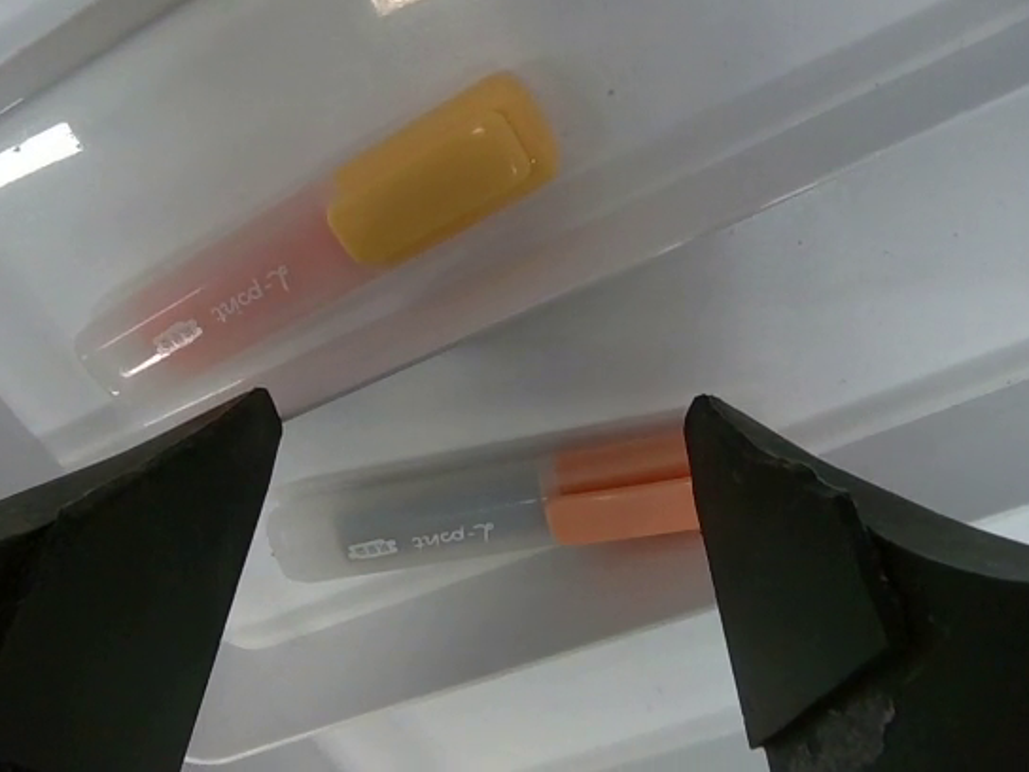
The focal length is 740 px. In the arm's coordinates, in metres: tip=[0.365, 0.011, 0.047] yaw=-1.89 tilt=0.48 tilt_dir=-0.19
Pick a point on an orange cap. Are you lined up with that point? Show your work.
Orange cap: pixel (621, 489)
Where the gripper would land: (493, 348)
Offset right in the image ≈ 0.032 m
Offset up in the image ≈ -0.029 m
Image right, in the arm's axes = (cos(yaw), sin(yaw)) = (cos(-1.89), sin(-1.89)) = (-0.314, -0.949)
Image up, in the arm's axes = (-sin(yaw), cos(yaw)) = (0.949, -0.314)
Move = offset right × image right + offset up × image up = 0.032 × (-0.314, -0.949) + (-0.029) × (0.949, -0.314) = (-0.038, -0.021) m
Target = tip + move = (0.365, 0.011) + (-0.038, -0.021) = (0.327, -0.010) m
Distance to move = √((-0.038)² + (-0.021)²) = 0.043 m
Lined up (within 0.02 m)? 0.043 ≥ 0.02, so no
